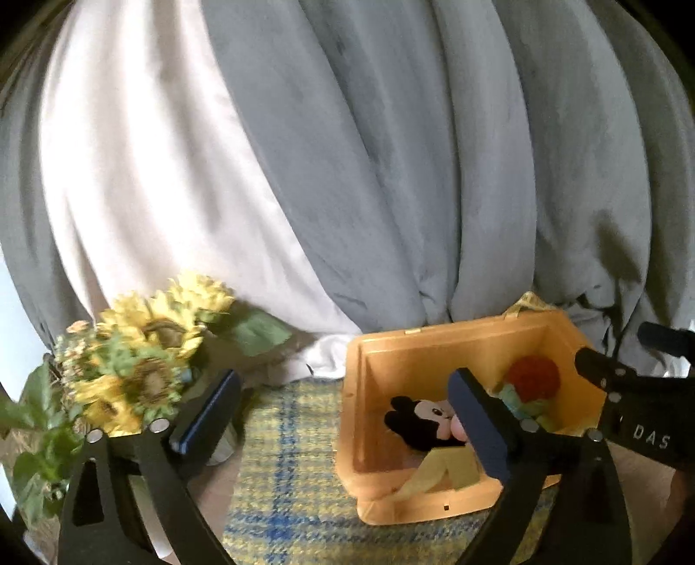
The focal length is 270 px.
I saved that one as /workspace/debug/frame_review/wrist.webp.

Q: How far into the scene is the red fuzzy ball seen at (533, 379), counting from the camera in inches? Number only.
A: 10.4
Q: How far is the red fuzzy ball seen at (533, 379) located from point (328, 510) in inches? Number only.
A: 11.8
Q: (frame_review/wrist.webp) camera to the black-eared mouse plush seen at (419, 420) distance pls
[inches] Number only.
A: 9.9
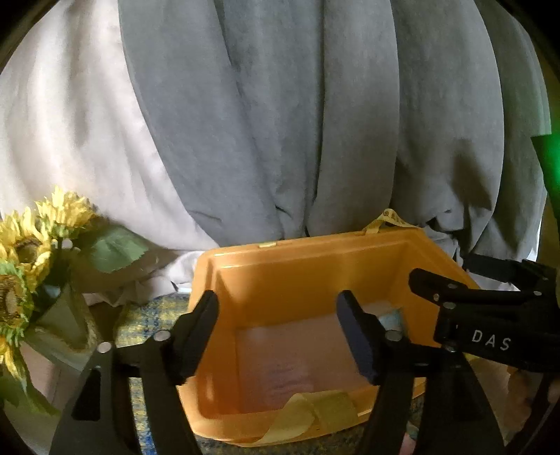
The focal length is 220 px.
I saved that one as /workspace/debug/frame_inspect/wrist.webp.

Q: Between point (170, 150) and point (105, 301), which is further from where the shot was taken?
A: point (105, 301)
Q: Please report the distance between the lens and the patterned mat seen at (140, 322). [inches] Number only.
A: 10.4
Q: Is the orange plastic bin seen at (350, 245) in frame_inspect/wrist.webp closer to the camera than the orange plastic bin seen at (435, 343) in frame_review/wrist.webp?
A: yes
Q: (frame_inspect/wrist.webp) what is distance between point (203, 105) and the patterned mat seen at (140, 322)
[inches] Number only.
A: 12.1
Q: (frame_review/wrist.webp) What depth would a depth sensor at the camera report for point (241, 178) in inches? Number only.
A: 13.1
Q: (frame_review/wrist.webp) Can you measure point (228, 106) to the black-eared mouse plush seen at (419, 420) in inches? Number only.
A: 18.3
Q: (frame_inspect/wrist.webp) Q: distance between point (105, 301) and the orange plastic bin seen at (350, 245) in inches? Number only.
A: 18.5
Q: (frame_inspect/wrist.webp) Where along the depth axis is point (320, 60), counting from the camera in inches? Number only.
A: 7.2
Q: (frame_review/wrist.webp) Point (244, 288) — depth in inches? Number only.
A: 14.1
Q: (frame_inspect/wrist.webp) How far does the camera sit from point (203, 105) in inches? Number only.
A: 6.9
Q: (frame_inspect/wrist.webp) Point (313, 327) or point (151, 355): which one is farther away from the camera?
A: point (313, 327)
